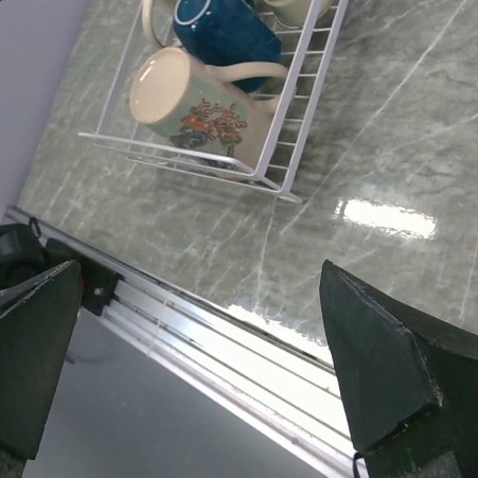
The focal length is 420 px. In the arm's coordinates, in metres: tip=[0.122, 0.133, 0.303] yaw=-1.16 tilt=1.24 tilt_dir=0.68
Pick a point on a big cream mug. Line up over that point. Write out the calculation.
Big cream mug: pixel (181, 96)
Going straight down, the gripper lands at: (405, 312)
Offset right in the picture ~ -0.114 m
Offset up in the picture ~ 0.171 m
Picture right, in the arm's axes = (cos(yaw), sin(yaw)) = (cos(-1.16), sin(-1.16)) = (0.399, -0.917)
Picture up, in the arm's axes = (-sin(yaw), cos(yaw)) = (0.917, 0.399)
Move = offset right * picture right + offset up * picture up = -0.114 * (0.399, -0.917) + 0.171 * (0.917, 0.399) = (0.111, 0.173) m
Goal = tip + move = (0.122, 0.133) + (0.111, 0.173) = (0.233, 0.306) m
Length of the move = sqrt(0.111**2 + 0.173**2) = 0.206 m
Lined up already (within 0.02 m)? 0.206 >= 0.02, so no
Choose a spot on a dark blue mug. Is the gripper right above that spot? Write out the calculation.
Dark blue mug: pixel (219, 28)
Going straight down, the gripper lands at: (405, 312)
Offset right in the picture ~ -0.110 m
Offset up in the picture ~ 0.270 m
Picture right, in the arm's axes = (cos(yaw), sin(yaw)) = (cos(-1.16), sin(-1.16)) = (0.399, -0.917)
Picture up, in the arm's axes = (-sin(yaw), cos(yaw)) = (0.917, 0.399)
Move = offset right * picture right + offset up * picture up = -0.110 * (0.399, -0.917) + 0.270 * (0.917, 0.399) = (0.204, 0.209) m
Goal = tip + move = (0.122, 0.133) + (0.204, 0.209) = (0.326, 0.342) m
Length of the move = sqrt(0.204**2 + 0.209**2) = 0.292 m
Lined up (within 0.02 m)? 0.292 >= 0.02, so no
